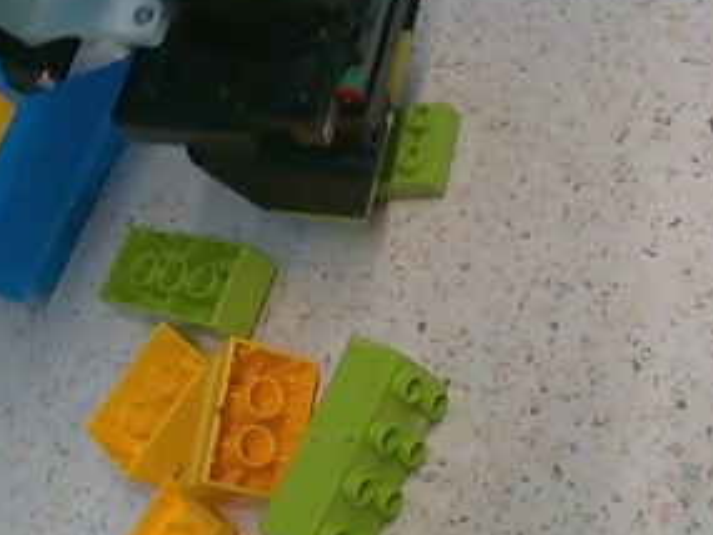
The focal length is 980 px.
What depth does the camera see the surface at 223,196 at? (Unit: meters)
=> about 0.398 m
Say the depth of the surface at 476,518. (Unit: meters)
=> about 0.278 m
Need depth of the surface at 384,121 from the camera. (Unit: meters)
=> about 0.283 m
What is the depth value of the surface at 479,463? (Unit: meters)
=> about 0.286 m
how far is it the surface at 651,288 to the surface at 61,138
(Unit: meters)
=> about 0.247 m
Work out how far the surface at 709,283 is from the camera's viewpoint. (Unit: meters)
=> about 0.270 m
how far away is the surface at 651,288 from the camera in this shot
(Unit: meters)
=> about 0.279 m
